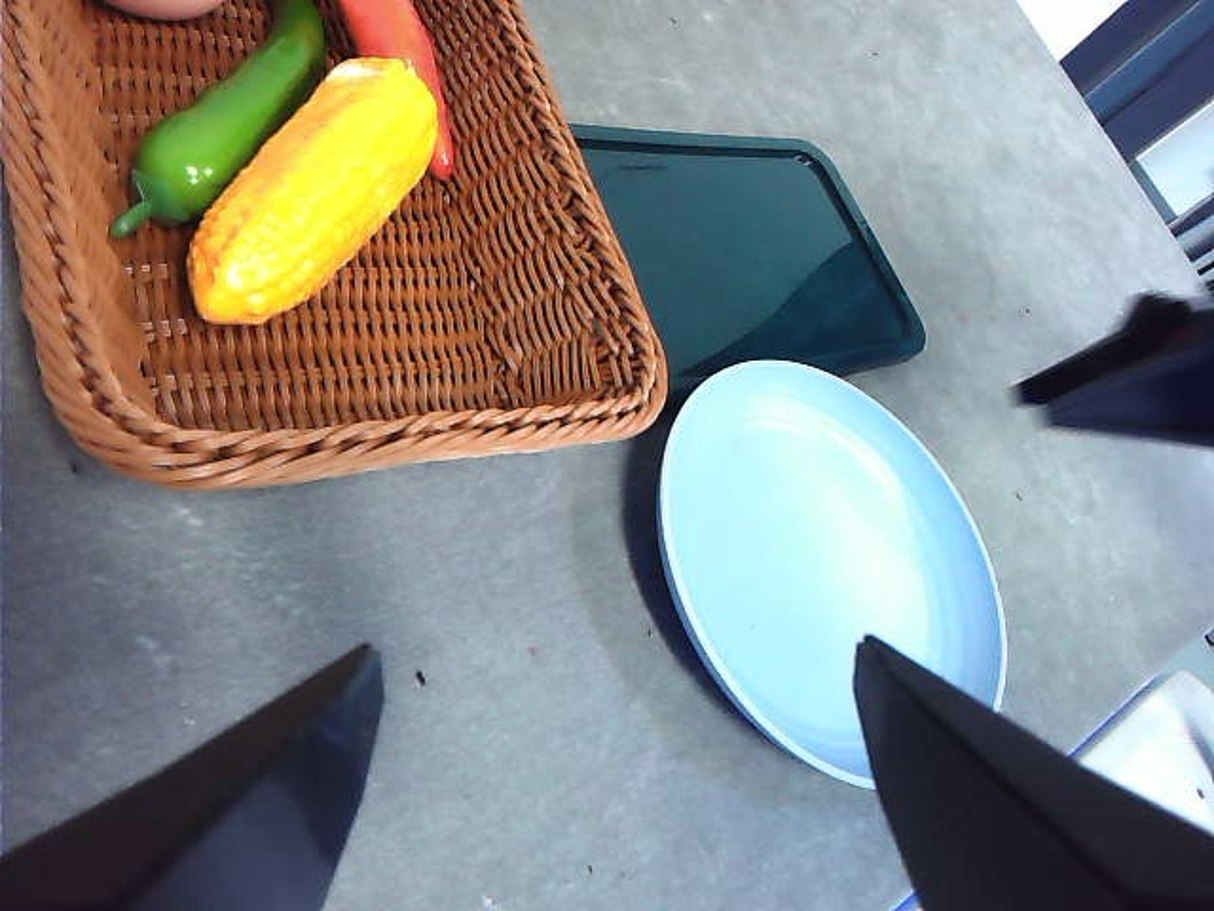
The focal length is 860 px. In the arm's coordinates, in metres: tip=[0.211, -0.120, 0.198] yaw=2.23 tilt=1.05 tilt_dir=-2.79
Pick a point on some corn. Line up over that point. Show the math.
Corn: pixel (313, 186)
Spot straight below the gripper: (341, 876)
Offset right in the picture ≈ -0.061 m
Offset up in the picture ≈ 0.197 m
Picture right, in the arm's axes = (cos(yaw), sin(yaw)) = (cos(2.23), sin(2.23)) = (-0.612, 0.790)
Picture up, in the arm's axes = (-sin(yaw), cos(yaw)) = (-0.790, -0.612)
Move = offset right × picture right + offset up × picture up = -0.061 × (-0.612, 0.790) + 0.197 × (-0.790, -0.612) = (-0.118, -0.169) m
New position = tip + move = (0.211, -0.120) + (-0.118, -0.169) = (0.093, -0.289) m
Distance to move = √((-0.118)² + (-0.169)²) = 0.206 m
Lined up before the move (within 0.02 m)? 0.206 ≥ 0.02, so no
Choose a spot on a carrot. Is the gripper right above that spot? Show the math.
Carrot: pixel (391, 29)
Spot straight below the gripper: (341, 876)
Offset right in the picture ≈ -0.051 m, after correcting for the viewing angle (in raw pixels, the point is right of the landing spot)
Offset up in the picture ≈ 0.308 m
Picture right, in the arm's axes = (cos(yaw), sin(yaw)) = (cos(2.23), sin(2.23)) = (-0.612, 0.790)
Picture up, in the arm's axes = (-sin(yaw), cos(yaw)) = (-0.790, -0.612)
Move = offset right × picture right + offset up × picture up = -0.051 × (-0.612, 0.790) + 0.308 × (-0.790, -0.612) = (-0.212, -0.229) m
New position = tip + move = (0.211, -0.120) + (-0.212, -0.229) = (-0.001, -0.349) m
Distance to move = √((-0.212)² + (-0.229)²) = 0.312 m
Lined up (within 0.02 m)? 0.312 ≥ 0.02, so no
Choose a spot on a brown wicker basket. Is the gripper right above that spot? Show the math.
Brown wicker basket: pixel (380, 437)
Spot straight below the gripper: (341, 876)
Offset right in the picture ≈ -0.025 m, after correcting for the viewing angle (in raw pixels, the point is right of the landing spot)
Offset up in the picture ≈ 0.104 m
Picture right, in the arm's axes = (cos(yaw), sin(yaw)) = (cos(2.23), sin(2.23)) = (-0.612, 0.790)
Picture up, in the arm's axes = (-sin(yaw), cos(yaw)) = (-0.790, -0.612)
Move = offset right × picture right + offset up × picture up = -0.025 × (-0.612, 0.790) + 0.104 × (-0.790, -0.612) = (-0.067, -0.083) m
New position = tip + move = (0.211, -0.120) + (-0.067, -0.083) = (0.144, -0.203) m
Distance to move = √((-0.067)² + (-0.083)²) = 0.107 m
Lined up (within 0.02 m)? 0.107 ≥ 0.02, so no
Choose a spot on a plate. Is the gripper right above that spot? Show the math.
Plate: pixel (826, 549)
Spot straight below the gripper: (341, 876)
Offset right in the picture ≈ 0.200 m
Offset up in the picture ≈ 0.156 m
Picture right, in the arm's axes = (cos(yaw), sin(yaw)) = (cos(2.23), sin(2.23)) = (-0.612, 0.790)
Picture up, in the arm's axes = (-sin(yaw), cos(yaw)) = (-0.790, -0.612)
Move = offset right × picture right + offset up × picture up = 0.200 × (-0.612, 0.790) + 0.156 × (-0.790, -0.612) = (-0.246, 0.063) m
New position = tip + move = (0.211, -0.120) + (-0.246, 0.063) = (-0.035, -0.057) m
Distance to move = √((-0.246)² + 0.063²) = 0.254 m
Lined up (within 0.02 m)? 0.254 ≥ 0.02, so no
